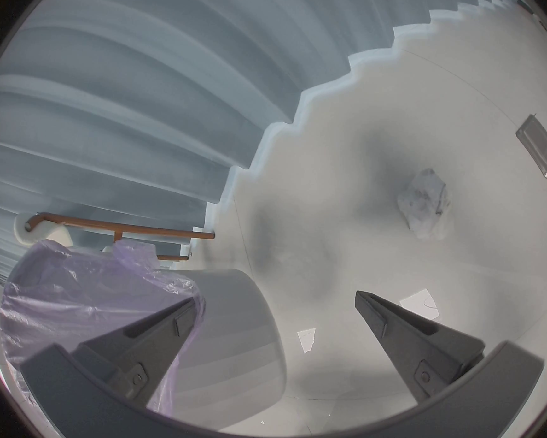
distance from the spot at [314, 329] to the spot at [385, 180] (centimetres)? 37.3cm.
Pick the farther one: the spot at [262, 139] or the spot at [285, 252]. The spot at [262, 139].
Estimate the real-world distance between the spot at [218, 134] and the spot at [360, 88]. I need it in centimetres. 43.1cm.
How far is the spot at [262, 139] away from the spot at [285, 252] (centimetres)? 39.8cm.
Which of the spot at [157, 107] and the spot at [218, 134] is at the greater distance from the camera? The spot at [218, 134].
Am I right that the spot at [314, 329] is closer to the camera than the spot at [385, 180], or not? Return a boolean. False
What is the distance between the camera and the spot at [360, 88] (centimetres)? 34.0cm.
